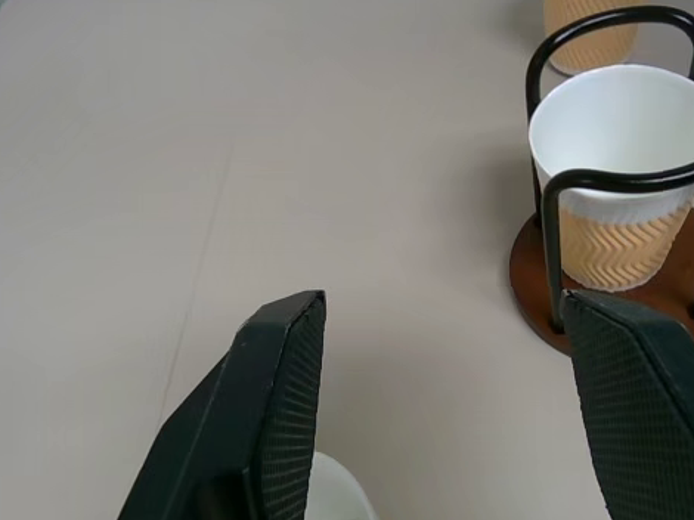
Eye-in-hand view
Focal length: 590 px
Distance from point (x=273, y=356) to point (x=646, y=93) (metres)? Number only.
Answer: 0.228
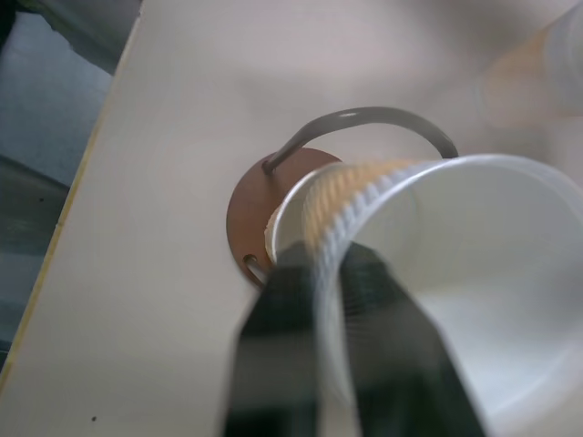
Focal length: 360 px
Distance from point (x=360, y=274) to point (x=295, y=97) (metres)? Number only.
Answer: 0.211
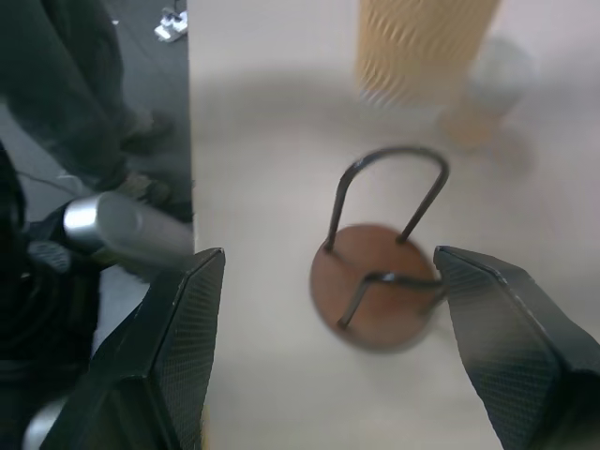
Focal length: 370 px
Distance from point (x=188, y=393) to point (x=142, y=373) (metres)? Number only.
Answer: 0.016
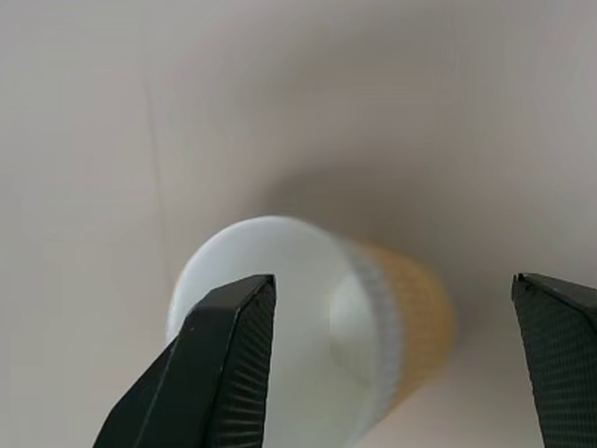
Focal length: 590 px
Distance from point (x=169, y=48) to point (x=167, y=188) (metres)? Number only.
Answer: 0.072
